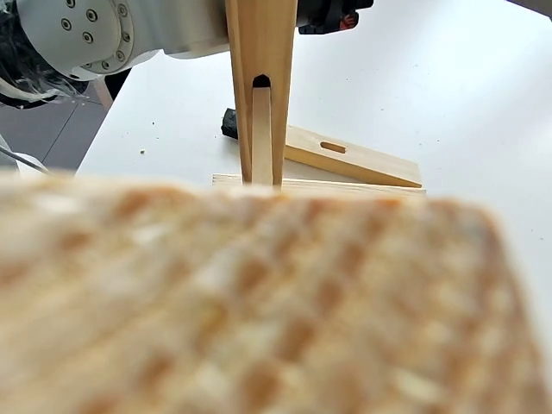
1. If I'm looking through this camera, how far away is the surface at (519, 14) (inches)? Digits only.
19.1
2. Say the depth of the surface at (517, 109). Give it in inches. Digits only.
14.7
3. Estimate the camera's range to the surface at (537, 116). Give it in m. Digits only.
0.374
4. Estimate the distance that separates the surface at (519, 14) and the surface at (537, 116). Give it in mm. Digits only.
288
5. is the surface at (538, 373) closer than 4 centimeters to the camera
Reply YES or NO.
NO
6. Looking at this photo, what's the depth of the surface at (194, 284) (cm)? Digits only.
6.8
